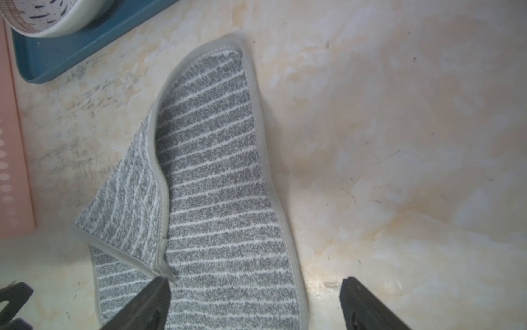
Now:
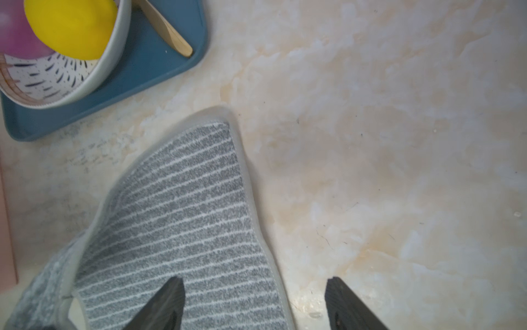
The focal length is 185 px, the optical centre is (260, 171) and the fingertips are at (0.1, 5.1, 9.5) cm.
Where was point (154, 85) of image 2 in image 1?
[159, 13]
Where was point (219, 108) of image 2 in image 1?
[230, 35]
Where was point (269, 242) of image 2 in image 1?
[282, 196]
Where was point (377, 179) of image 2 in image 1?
[431, 119]
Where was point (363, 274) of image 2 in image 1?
[397, 241]
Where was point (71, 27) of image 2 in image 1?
out of view
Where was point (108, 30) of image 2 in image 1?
out of view
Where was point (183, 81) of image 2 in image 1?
[191, 5]
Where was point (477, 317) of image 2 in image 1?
out of view
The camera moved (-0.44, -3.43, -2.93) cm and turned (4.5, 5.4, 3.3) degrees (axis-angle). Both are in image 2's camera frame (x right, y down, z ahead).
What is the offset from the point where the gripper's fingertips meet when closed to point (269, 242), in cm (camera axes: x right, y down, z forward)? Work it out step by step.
In image 1: (282, 196)
Lens distortion: small, but non-square pixels can throw off triangulation
Depth ≈ 18.2 cm
Right of the camera ≈ 0.9 cm
Down from the camera ≈ 6.5 cm
From the fingertips = (right, down, depth) − fingertips = (0.9, 6.5, 18.2) − (0.1, 5.1, 9.5) = (0.8, 1.4, 8.7) cm
Between the fingers? no
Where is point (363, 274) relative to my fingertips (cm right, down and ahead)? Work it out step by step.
In image 1: (397, 241)
Lens distortion: small, but non-square pixels can throw off triangulation
Depth ≈ 16.3 cm
Right of the camera ≈ 9.1 cm
Down from the camera ≈ 8.5 cm
From the fingertips = (right, down, depth) − fingertips = (9.1, 8.5, 16.3) − (0.1, 5.1, 9.5) = (9.0, 3.4, 6.8) cm
Between the fingers? no
